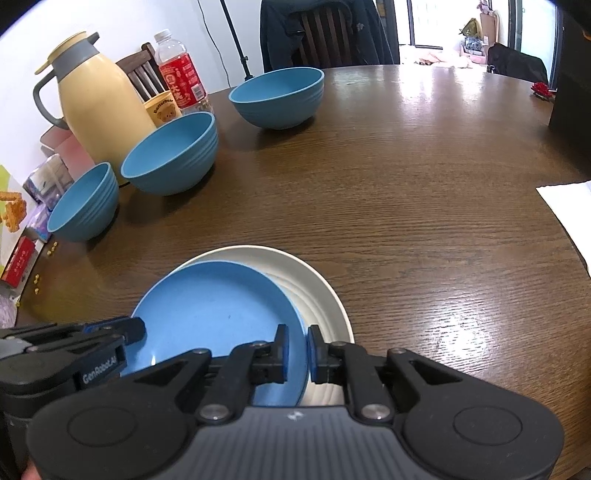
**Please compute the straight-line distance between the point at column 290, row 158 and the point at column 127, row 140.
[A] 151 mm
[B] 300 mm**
B

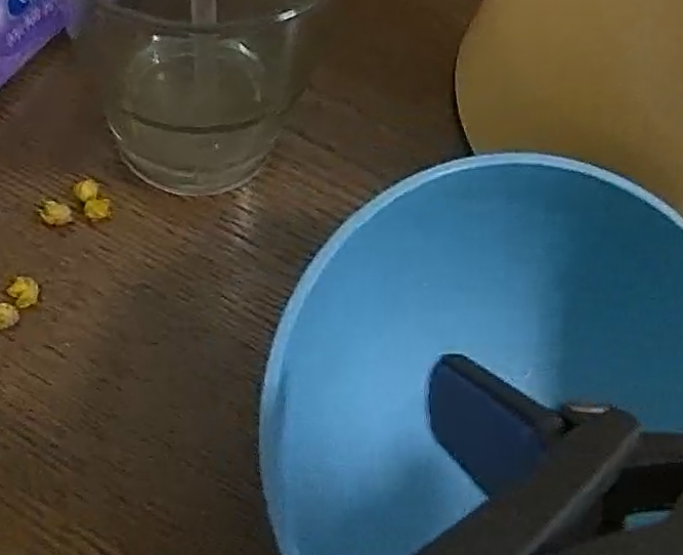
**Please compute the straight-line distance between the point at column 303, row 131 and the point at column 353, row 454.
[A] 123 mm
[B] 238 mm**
A

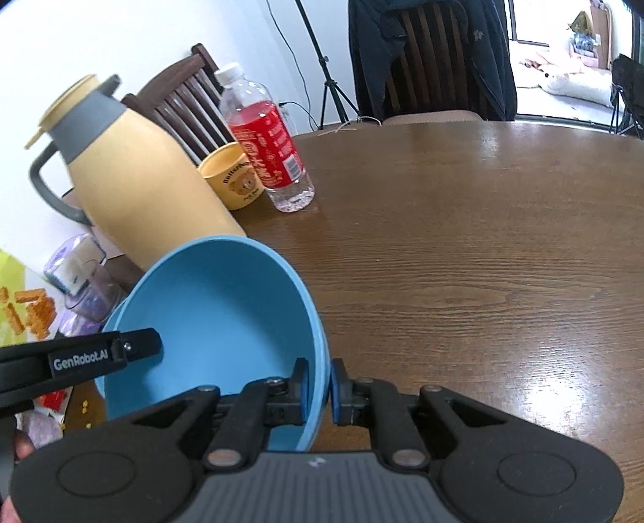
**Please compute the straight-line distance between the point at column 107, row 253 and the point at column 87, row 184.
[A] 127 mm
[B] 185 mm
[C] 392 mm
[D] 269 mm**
C

